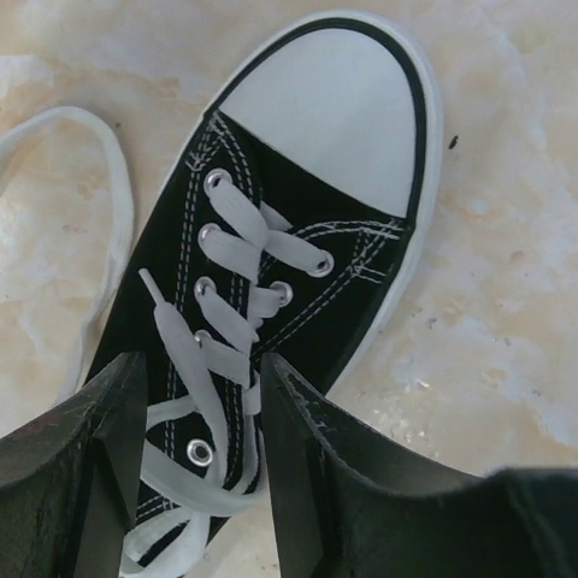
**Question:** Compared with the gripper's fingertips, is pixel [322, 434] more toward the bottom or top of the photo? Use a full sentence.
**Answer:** Pixel [322, 434] is nearer the bottom of the photo than the gripper's fingertips.

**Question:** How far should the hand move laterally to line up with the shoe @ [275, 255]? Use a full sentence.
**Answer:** Compared with the fingertips, the shoe @ [275, 255] sits off to the side by 2.3 cm to the right.

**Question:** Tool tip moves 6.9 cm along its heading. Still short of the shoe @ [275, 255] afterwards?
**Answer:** nope

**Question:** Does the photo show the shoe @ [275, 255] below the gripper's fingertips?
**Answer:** Nope.

